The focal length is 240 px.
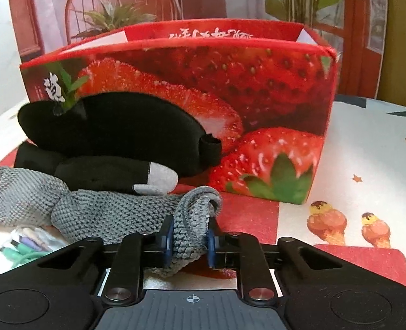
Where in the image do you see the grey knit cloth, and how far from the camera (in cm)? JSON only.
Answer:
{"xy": [110, 215], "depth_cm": 14.5}

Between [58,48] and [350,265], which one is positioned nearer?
[350,265]

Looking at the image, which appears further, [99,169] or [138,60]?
[99,169]

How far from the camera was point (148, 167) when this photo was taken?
0.611 ft

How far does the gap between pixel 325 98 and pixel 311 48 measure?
0.109ft

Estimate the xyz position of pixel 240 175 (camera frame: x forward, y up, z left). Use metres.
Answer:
(0.196, -0.009, -0.030)

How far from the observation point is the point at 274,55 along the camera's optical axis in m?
0.13

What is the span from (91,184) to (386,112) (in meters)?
0.49

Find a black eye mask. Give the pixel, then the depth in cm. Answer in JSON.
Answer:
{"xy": [123, 127], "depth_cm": 18.2}

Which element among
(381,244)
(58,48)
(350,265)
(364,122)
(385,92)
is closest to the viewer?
(350,265)

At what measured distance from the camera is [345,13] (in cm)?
40.5

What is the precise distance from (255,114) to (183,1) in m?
0.53

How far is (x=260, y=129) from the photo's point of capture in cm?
16.5

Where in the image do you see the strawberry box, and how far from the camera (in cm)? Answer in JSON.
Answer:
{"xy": [234, 75], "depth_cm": 14.7}

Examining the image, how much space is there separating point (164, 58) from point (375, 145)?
28.2 centimetres

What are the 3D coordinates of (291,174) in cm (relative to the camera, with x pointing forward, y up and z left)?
(18.0, -0.7, -6.8)

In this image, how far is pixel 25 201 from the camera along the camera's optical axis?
0.511ft

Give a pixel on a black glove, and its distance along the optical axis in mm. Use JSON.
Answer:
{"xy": [104, 172], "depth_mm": 179}

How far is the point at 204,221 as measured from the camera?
12.3 cm

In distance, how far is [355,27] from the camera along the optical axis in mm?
416

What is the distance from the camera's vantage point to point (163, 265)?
0.09 metres
